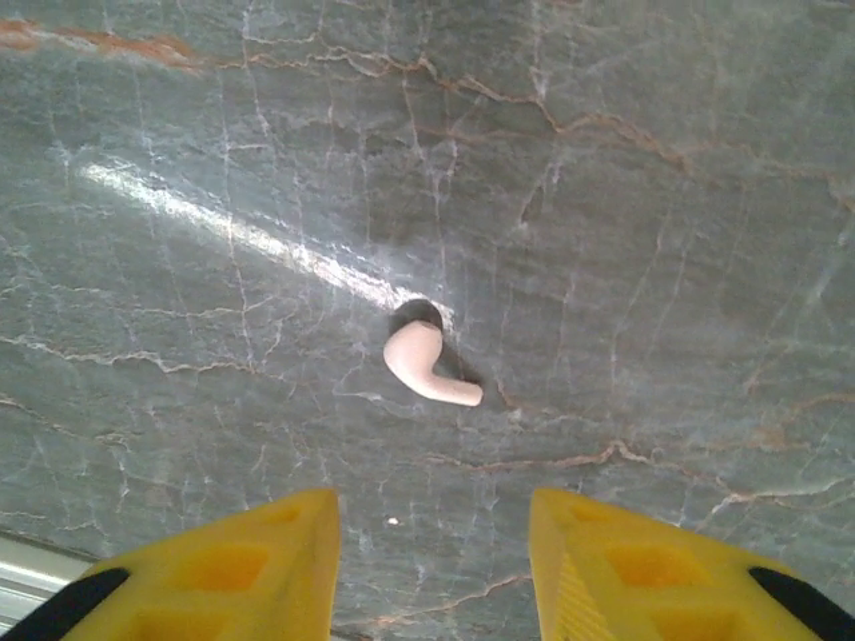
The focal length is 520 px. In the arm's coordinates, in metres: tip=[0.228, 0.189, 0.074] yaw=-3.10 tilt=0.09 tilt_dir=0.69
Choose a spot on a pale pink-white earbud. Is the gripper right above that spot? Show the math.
Pale pink-white earbud: pixel (410, 353)
Where the gripper would land: (448, 350)
Offset right in the image ≈ -0.010 m
Offset up in the image ≈ 0.001 m
Image right, in the arm's axes = (cos(yaw), sin(yaw)) = (cos(-3.10), sin(-3.10)) = (-0.999, -0.042)
Image up, in the arm's axes = (-sin(yaw), cos(yaw)) = (0.042, -0.999)
Move = offset right × image right + offset up × image up = -0.010 × (-0.999, -0.042) + 0.001 × (0.042, -0.999) = (0.010, -0.001) m
Goal = tip + move = (0.228, 0.189) + (0.010, -0.001) = (0.238, 0.188) m
Distance to move = √(0.010² + (-0.001)²) = 0.010 m
Lined up (within 0.02 m)? 0.010 < 0.02, so yes
